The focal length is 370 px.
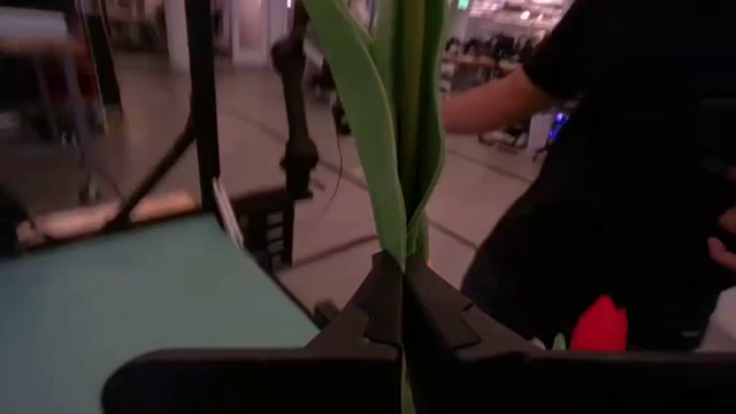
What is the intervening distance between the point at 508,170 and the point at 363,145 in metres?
4.622

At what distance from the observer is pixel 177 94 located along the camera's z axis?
16.455 feet

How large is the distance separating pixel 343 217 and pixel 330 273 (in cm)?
69.9

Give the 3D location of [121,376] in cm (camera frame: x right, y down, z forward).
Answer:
(-2.4, 1.6, 3.5)

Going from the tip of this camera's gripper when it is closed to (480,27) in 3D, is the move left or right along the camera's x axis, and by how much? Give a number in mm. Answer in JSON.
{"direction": "right", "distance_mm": 1505}

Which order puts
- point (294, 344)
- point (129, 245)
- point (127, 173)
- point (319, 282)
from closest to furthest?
point (294, 344) → point (129, 245) → point (319, 282) → point (127, 173)

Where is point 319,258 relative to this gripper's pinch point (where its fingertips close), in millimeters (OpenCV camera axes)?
(-334, 283, 2250)

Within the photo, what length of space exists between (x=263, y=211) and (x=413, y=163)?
89.2 cm

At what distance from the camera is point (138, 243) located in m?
0.744

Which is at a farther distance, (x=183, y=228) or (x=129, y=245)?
(x=183, y=228)

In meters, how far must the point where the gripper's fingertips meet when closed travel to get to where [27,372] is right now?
0.620

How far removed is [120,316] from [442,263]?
2.140m

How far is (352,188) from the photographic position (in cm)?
337.2

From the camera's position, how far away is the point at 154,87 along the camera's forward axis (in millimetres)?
5090

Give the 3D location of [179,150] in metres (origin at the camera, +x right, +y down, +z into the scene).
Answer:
(-0.392, -0.124, 0.764)

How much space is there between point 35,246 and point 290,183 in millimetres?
542

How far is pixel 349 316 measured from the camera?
69 mm

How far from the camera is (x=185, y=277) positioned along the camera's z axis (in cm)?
67.8

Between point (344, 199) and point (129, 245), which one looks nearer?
point (129, 245)

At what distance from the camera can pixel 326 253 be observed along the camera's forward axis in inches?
94.86

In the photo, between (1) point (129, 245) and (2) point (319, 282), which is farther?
(2) point (319, 282)

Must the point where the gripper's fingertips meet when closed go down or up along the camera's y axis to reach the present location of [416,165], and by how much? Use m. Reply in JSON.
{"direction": "up", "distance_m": 0.032}

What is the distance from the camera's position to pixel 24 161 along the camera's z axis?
2896 millimetres

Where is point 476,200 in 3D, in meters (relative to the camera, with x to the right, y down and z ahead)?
(1.002, -0.092, 3.511)

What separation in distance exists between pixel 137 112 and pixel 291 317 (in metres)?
4.552

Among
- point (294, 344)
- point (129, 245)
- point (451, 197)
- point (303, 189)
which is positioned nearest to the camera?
point (294, 344)

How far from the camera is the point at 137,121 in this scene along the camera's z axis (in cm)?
393.0
